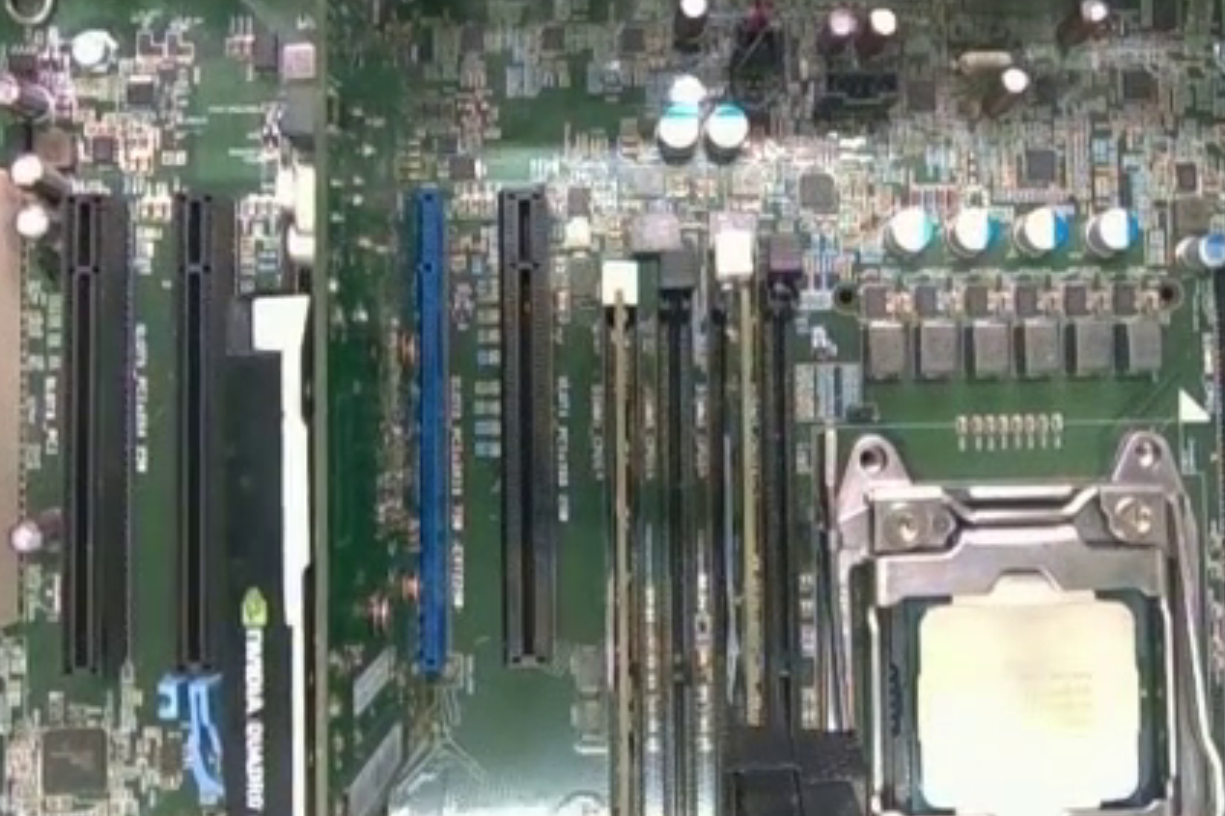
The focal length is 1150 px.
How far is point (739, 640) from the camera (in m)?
0.223
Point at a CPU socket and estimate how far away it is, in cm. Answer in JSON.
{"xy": [1020, 617], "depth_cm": 22.2}
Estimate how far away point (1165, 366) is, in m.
0.233
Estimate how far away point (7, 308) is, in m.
0.214
